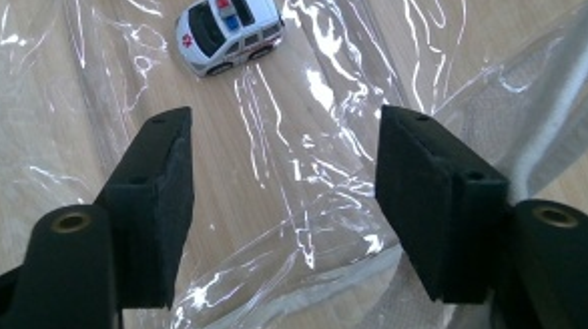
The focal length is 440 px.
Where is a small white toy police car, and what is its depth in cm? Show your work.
Pixel: (231, 23)
Endpoints: (180, 47), (275, 10)
Span in the image = √((275 - 180)² + (47 - 10)²) = 102 px
Physical span ≈ 5.8 cm
Depth = focal length · physical span / span in the image = 440 · 5.8 / 102 = 25.0 cm
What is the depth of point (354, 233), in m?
0.267
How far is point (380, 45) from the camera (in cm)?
29.5
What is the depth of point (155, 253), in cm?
7.2
